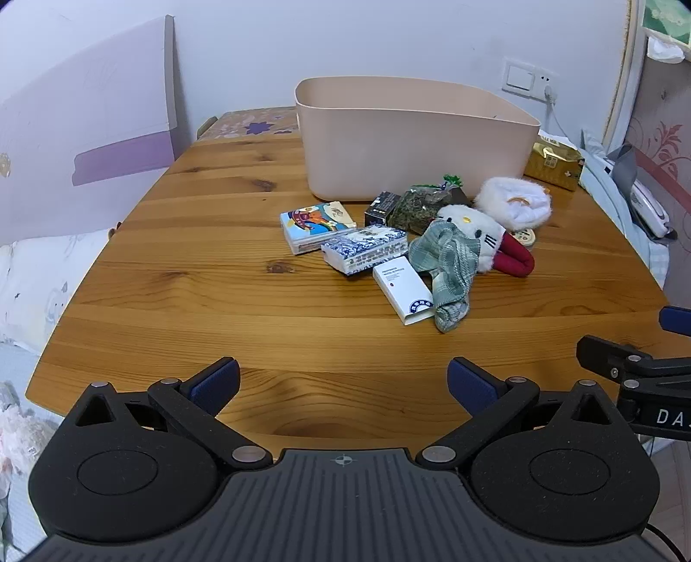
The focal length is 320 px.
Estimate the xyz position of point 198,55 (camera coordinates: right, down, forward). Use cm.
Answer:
(-34.2, -53.7, 56.6)

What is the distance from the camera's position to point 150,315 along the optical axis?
252 millimetres

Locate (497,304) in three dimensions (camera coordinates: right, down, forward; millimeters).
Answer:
(137, 19, 265)

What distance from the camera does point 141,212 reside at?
0.373m

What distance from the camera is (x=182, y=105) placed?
25.82 inches

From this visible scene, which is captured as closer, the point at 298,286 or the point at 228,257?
the point at 298,286

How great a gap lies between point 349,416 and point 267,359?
7.3 centimetres

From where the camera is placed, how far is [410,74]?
62.5cm

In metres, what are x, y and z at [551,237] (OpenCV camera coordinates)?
(0.259, -0.055, 0.339)

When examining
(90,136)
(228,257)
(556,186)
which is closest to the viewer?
(228,257)

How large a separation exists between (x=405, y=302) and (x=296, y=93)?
279 millimetres

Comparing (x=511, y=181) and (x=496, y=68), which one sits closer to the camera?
(x=511, y=181)

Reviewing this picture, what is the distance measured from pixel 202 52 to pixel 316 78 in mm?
410

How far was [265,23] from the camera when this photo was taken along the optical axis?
52.9 cm

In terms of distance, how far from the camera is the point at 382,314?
258 mm

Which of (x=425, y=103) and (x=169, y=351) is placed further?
(x=425, y=103)

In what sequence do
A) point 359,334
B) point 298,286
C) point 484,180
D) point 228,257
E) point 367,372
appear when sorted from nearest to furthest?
1. point 367,372
2. point 359,334
3. point 298,286
4. point 228,257
5. point 484,180

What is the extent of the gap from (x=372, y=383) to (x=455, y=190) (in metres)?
0.237

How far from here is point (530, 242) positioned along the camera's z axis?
296mm

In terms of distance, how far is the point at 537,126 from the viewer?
0.956 ft

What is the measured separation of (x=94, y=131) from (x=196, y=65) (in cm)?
31.6

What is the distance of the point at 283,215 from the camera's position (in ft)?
1.033

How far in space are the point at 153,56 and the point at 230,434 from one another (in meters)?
0.804
